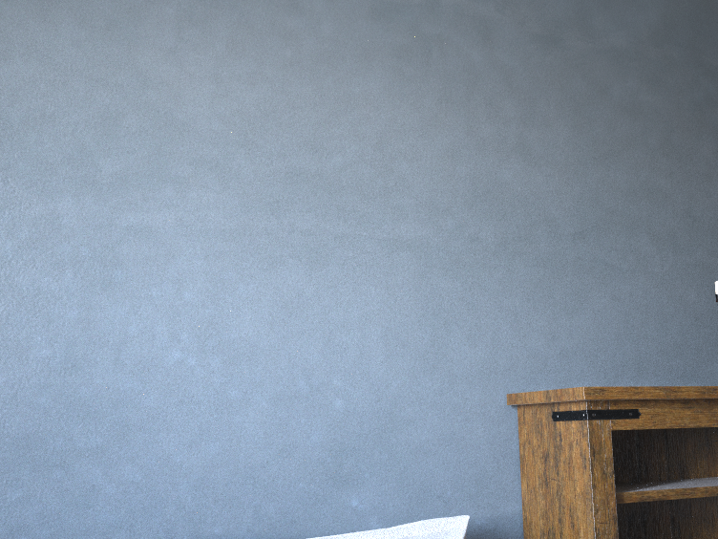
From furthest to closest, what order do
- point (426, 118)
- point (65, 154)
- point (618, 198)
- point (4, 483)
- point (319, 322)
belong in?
point (618, 198), point (426, 118), point (319, 322), point (65, 154), point (4, 483)

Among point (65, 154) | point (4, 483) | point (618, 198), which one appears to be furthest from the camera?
point (618, 198)

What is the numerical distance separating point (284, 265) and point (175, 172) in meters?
0.44

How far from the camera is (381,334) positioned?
282 cm

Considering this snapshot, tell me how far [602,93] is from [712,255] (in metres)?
0.81

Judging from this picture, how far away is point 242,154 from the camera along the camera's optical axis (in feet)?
9.06

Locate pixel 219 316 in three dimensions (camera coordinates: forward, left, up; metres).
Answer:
(2.64, 0.43, -0.15)

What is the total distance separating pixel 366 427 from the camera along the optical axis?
2745 mm

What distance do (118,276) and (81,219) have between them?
199mm

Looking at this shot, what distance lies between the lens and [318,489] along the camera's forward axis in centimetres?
265

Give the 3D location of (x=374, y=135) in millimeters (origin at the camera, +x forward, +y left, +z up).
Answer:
(2953, -56, 467)

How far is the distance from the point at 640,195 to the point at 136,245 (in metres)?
1.96

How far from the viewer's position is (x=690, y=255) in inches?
133

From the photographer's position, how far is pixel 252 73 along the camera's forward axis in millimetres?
2828

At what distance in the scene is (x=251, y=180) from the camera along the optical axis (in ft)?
9.04

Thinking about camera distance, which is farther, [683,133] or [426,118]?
[683,133]

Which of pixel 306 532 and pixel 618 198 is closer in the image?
pixel 306 532

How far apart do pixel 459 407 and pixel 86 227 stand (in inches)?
52.5

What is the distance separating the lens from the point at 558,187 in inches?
126

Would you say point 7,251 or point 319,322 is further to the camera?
point 319,322

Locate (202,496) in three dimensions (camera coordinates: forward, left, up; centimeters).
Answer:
(252, 46, -67)

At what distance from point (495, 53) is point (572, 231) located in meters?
0.74

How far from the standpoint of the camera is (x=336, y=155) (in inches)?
114
